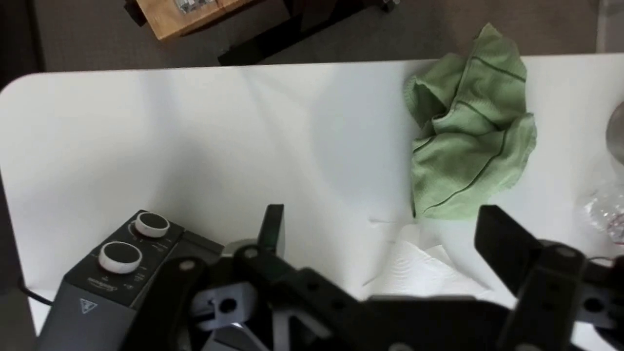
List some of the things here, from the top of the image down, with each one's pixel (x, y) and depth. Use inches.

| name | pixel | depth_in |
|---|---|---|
| wooden board | [166, 20] | 20.6 |
| green cloth | [477, 139] | 20.3 |
| white paper towel | [416, 265] | 22.1 |

